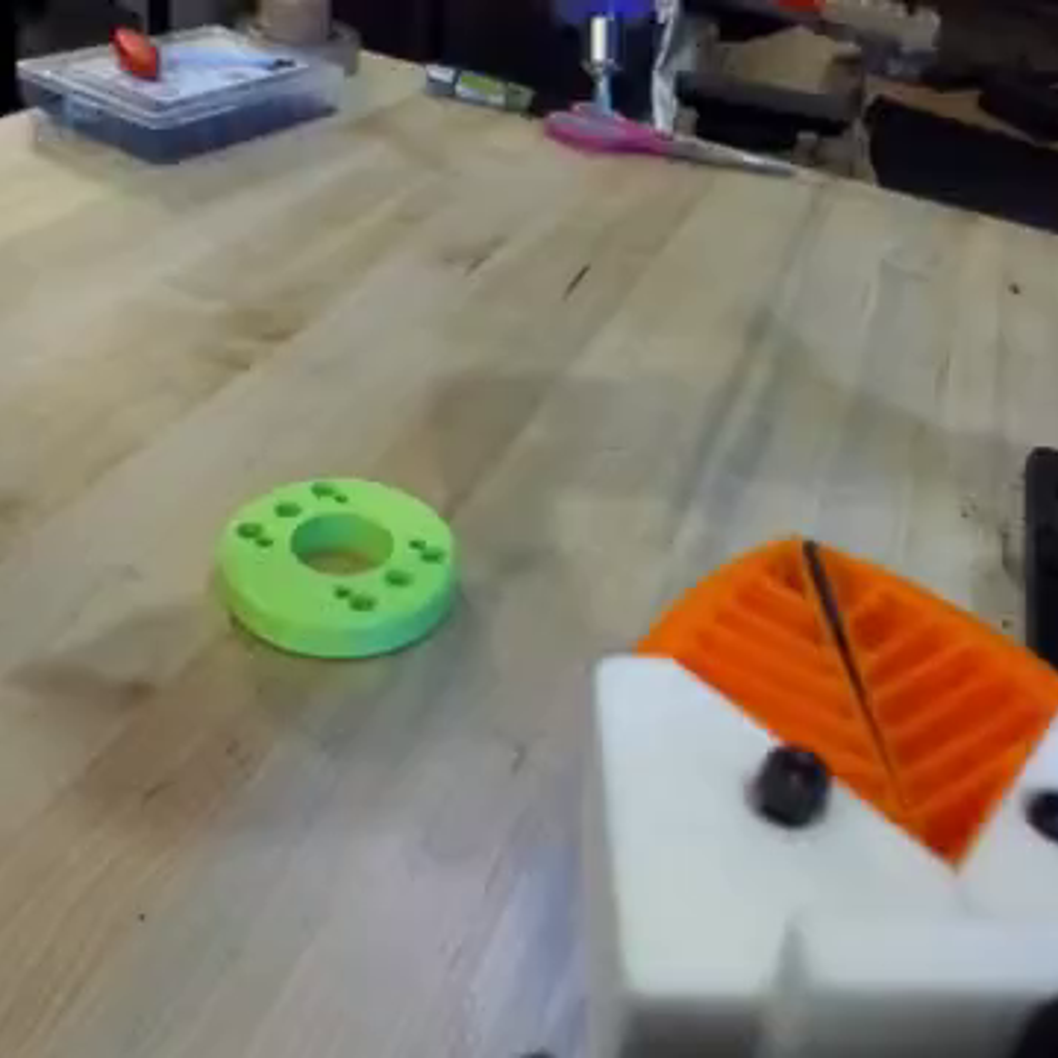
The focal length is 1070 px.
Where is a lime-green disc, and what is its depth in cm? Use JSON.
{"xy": [336, 553], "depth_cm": 42.1}
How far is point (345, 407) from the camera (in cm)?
51.9
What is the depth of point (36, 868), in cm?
30.3
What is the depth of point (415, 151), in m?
0.813
